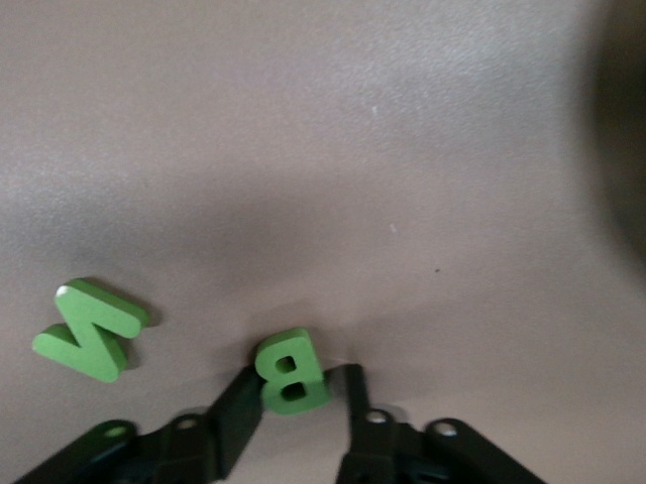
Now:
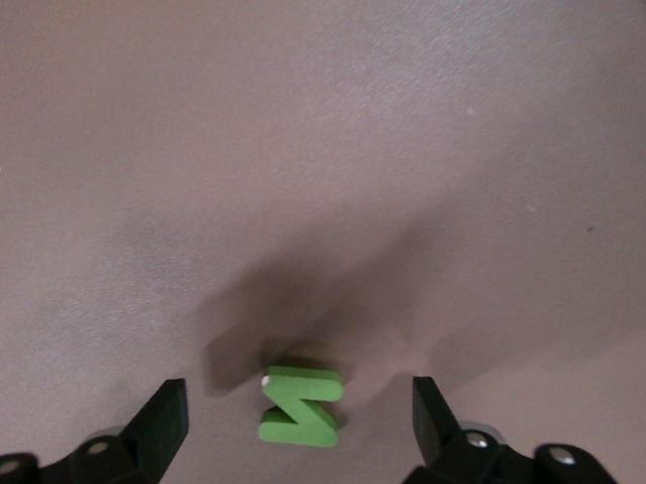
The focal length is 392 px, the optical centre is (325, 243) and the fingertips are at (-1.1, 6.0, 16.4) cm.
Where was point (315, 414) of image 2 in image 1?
[102, 344]
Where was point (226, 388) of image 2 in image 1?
[17, 285]
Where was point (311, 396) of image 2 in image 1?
[105, 324]
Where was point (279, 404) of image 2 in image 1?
[67, 321]
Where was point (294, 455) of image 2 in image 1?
[66, 378]
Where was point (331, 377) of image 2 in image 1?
[135, 313]
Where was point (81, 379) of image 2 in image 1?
out of view
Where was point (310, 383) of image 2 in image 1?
[109, 311]
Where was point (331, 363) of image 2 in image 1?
[141, 299]
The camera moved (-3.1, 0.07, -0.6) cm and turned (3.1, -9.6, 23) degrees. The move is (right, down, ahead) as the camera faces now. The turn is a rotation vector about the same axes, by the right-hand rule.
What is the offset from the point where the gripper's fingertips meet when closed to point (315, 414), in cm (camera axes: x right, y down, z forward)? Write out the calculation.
Same point in image 1: (102, 344)
Lens distortion: small
Corrected for the turn = (102, 344) rotated by (-3.1, 9.6, -23) degrees = (234, 422)
Disparity in x = 234 - 315 = -81 px
Pixels from centre = 234 - 325 = -91 px
Depth = (focal length * move right - pixels from centre * move ahead) / disparity = (392 * (-3.1) - (-91) * (-0.6)) / (-81) = (-1215.2 - 54.6) / (-81) = -1269.8 / (-81) = 15.7 cm
Right of the camera = (x - centre x) * depth / focal length = (315 - 325) * 15.7 / 392 = -0.4 cm
Down from the camera = (y - centre y) * depth / focal length = (414 - 243) * 15.7 / 392 = 6.8 cm
From the fingertips = (right, down, depth) - fingertips = (-0.4, 6.8, 15.7) - (-1.1, 6.0, 16.4) = (0.7, 0.8, -0.7) cm
If I closed now, would that point be between the fingertips? yes
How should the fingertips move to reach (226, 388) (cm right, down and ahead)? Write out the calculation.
Same point in image 1: (17, 285)
Lens distortion: small
Corrected for the turn = (17, 285) rotated by (-3.1, 9.6, -23) degrees = (146, 396)
Disparity in x = 146 - 226 = -80 px
Pixels from centre = 146 - 325 = -179 px
Depth = (focal length * move right - pixels from centre * move ahead) / disparity = (392 * (-3.1) - (-179) * (-0.6)) / (-80) = (-1215.2 - 107.4) / (-80) = -1322.6 / (-80) = 16.5 cm
Right of the camera = (x - centre x) * depth / focal length = (226 - 325) * 16.5 / 392 = -4.2 cm
Down from the camera = (y - centre y) * depth / focal length = (388 - 243) * 16.5 / 392 = 6.1 cm
From the fingertips = (right, down, depth) - fingertips = (-4.2, 6.1, 16.5) - (-1.1, 6.0, 16.4) = (-3.1, 0.1, 0.1) cm
If I closed now, would that point be between the fingertips? maybe
